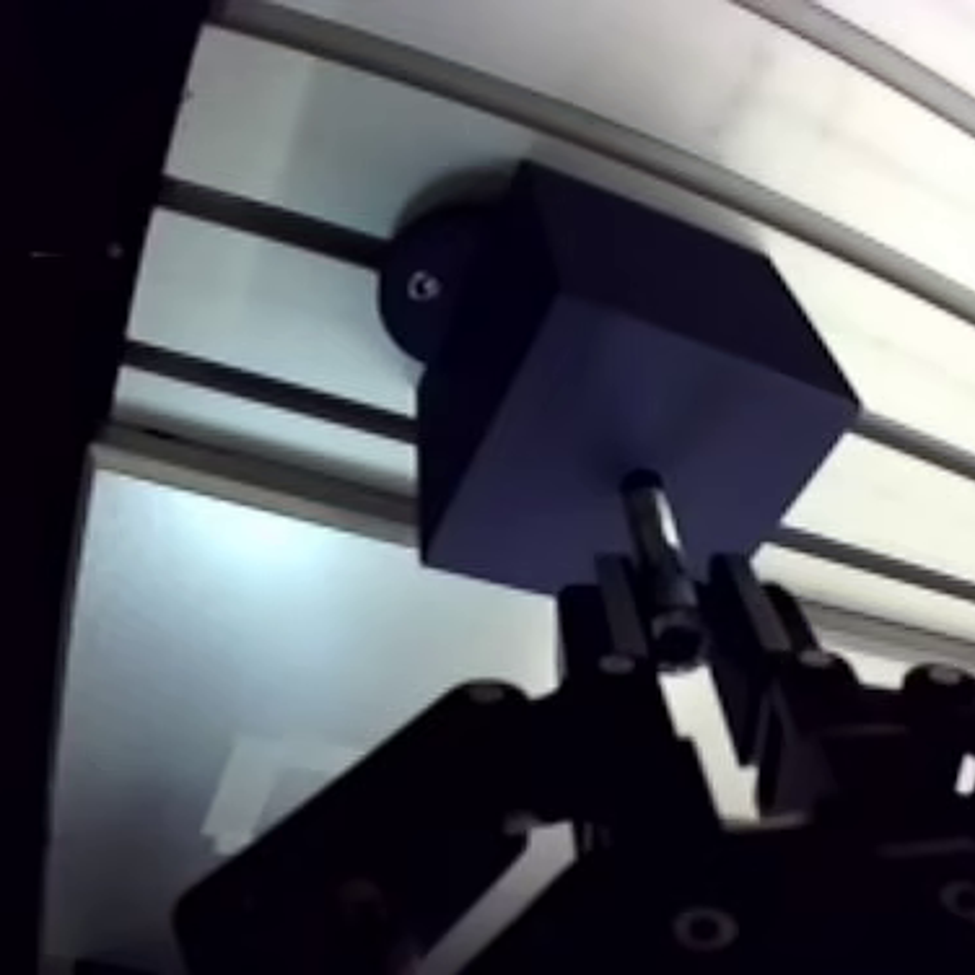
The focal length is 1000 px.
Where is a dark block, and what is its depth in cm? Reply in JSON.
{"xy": [631, 356], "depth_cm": 19.3}
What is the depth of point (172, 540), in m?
0.288
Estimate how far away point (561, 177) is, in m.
0.234
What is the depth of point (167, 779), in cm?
37.0
